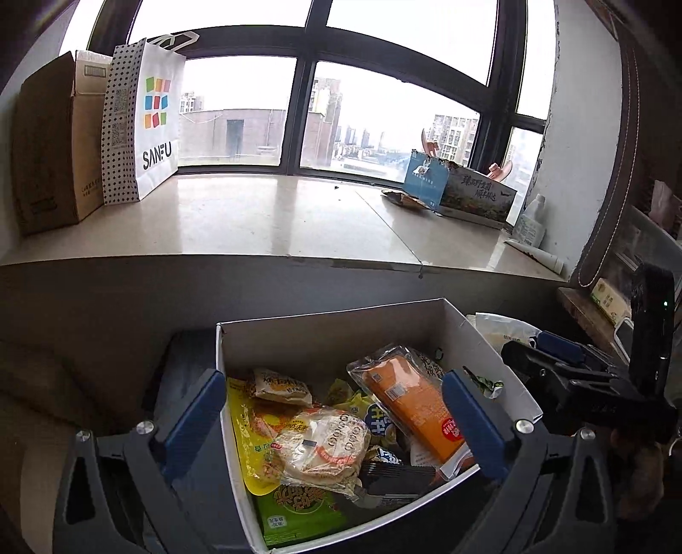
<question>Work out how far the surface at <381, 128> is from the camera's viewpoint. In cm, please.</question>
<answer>The surface at <381, 128> appears at a camera distance of 76.0 cm.</answer>
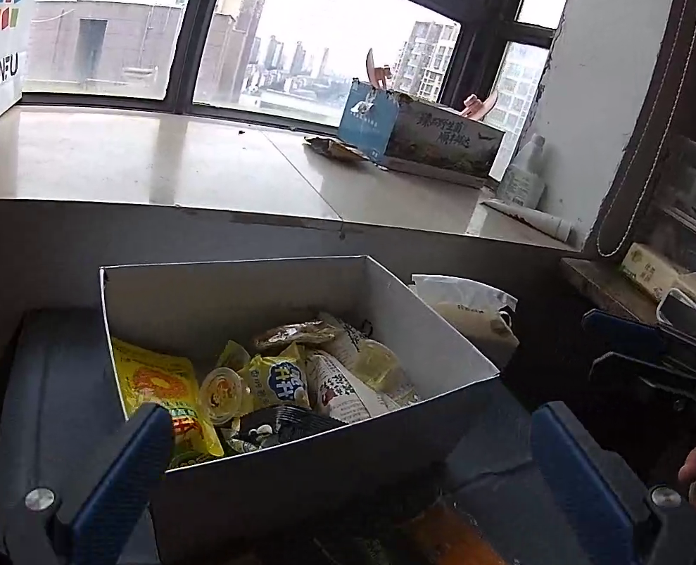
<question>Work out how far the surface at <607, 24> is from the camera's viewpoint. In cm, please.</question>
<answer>The surface at <607, 24> appears at a camera distance of 68.9 cm.</answer>
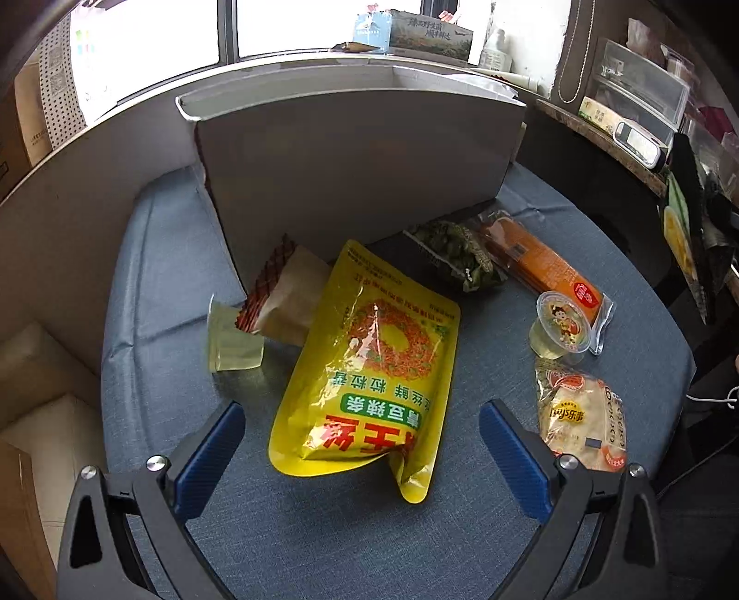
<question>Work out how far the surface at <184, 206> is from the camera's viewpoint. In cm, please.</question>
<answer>The surface at <184, 206> appears at a camera distance of 24.6 cm.</answer>
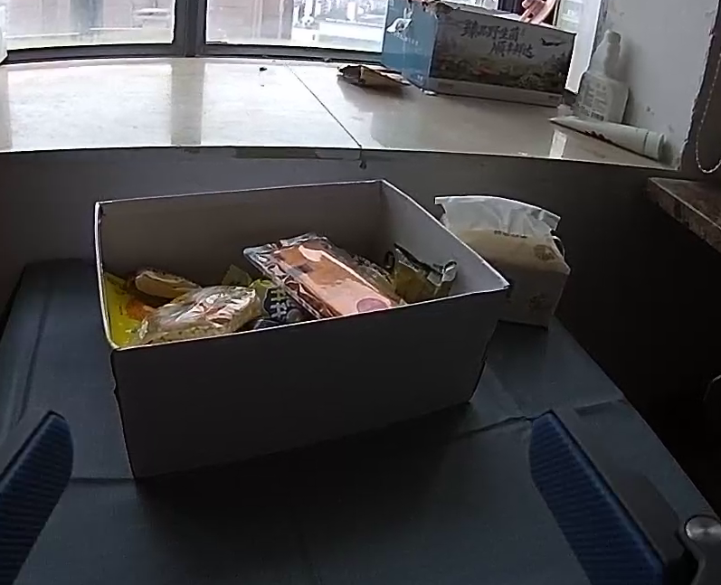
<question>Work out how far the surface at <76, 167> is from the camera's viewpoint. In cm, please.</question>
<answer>The surface at <76, 167> appears at a camera distance of 52.2 cm.</answer>
